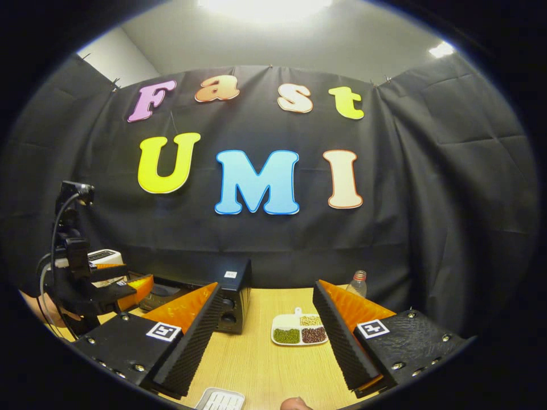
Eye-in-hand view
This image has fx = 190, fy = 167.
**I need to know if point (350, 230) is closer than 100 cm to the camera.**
Yes

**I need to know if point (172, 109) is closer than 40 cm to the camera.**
No

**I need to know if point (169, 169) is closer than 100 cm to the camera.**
Yes

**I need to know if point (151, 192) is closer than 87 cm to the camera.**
Yes

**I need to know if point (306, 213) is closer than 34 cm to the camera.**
No

